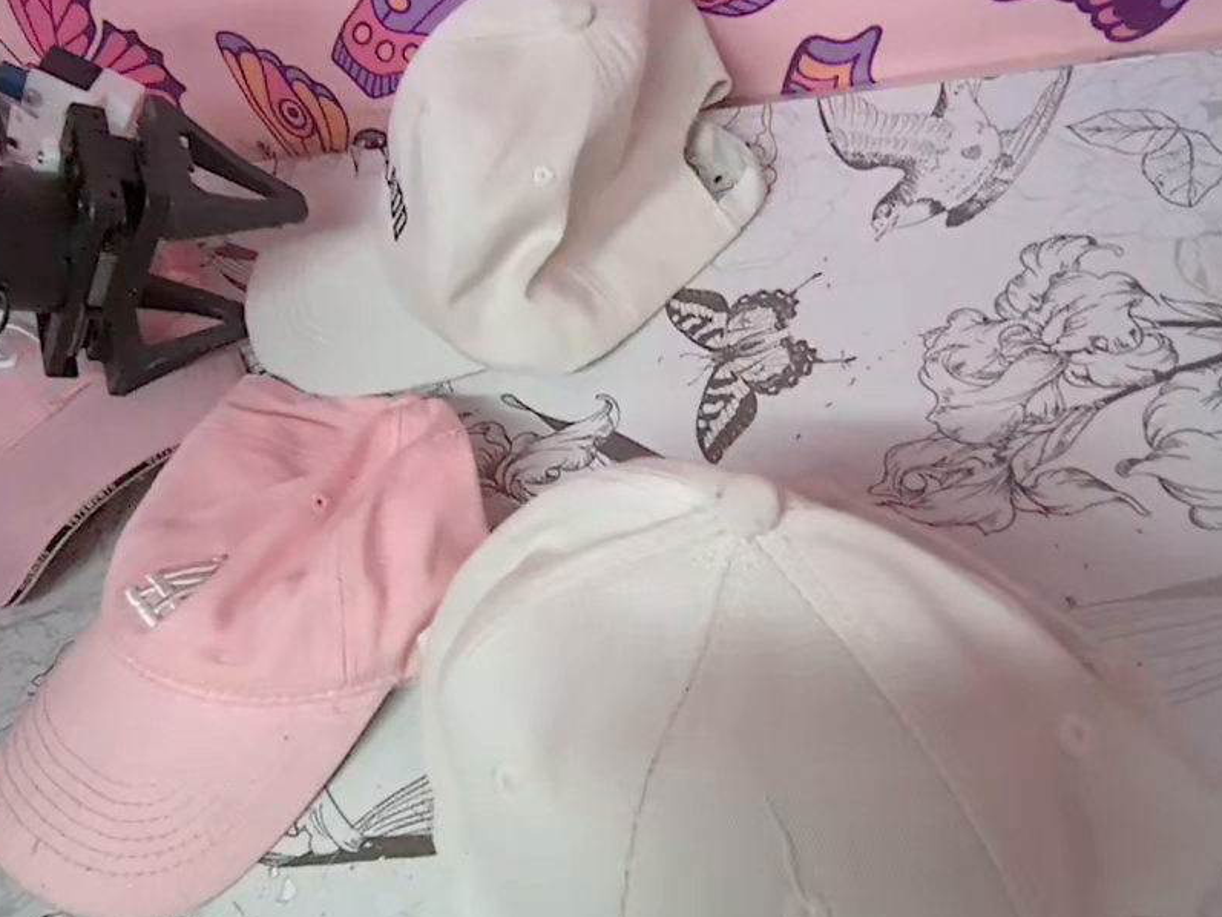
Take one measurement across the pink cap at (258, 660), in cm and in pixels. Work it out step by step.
Actual size ≈ 11.4 cm
Edge pixels: (109, 572), (365, 723)
Apparent size = √((365 − 109)² + (723 − 572)²) = 297 px
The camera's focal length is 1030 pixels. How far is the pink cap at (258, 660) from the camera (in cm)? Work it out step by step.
Distance = focal length × actual size ÷ apparent size = 1030 × 11.4 ÷ 297 = 39.5 cm
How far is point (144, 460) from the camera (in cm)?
46.8
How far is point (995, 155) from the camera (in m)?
0.437
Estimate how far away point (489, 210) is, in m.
0.427
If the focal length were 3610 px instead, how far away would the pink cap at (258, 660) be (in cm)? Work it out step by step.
Distance = focal length × actual size ÷ apparent size = 3610 × 11.4 ÷ 297 = 138.6 cm
